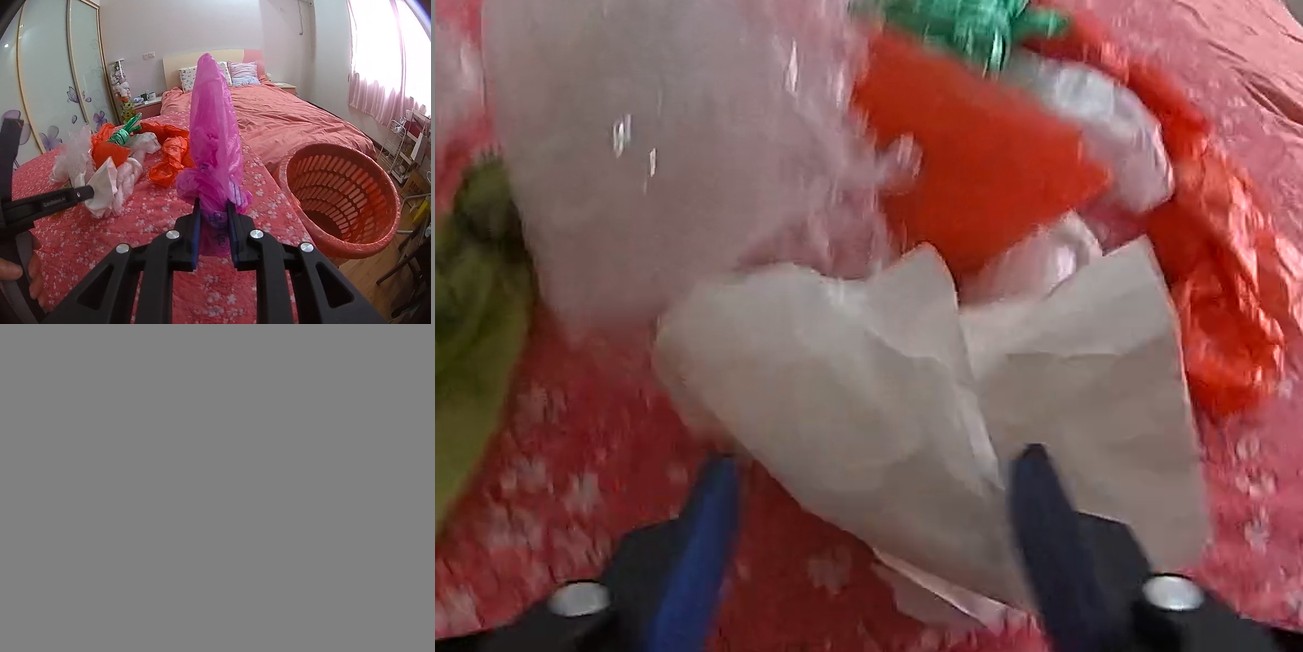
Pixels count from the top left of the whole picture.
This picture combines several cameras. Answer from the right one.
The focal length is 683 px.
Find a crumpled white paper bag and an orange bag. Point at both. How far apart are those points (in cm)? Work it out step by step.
Crumpled white paper bag: at (883, 395), depth ≈ 10.3 cm
Orange bag: at (982, 151), depth ≈ 14.6 cm
Offset across the image ≈ 5.2 cm
Depth offset = 14.6 − 10.3 = 4.3 cm
Distance = √(offset across the image² + depth offset²) = √(5.2² + 4.3²) = 6.7 cm
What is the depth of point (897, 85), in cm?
14.8
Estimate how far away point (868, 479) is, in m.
0.104
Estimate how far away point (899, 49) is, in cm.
15.1
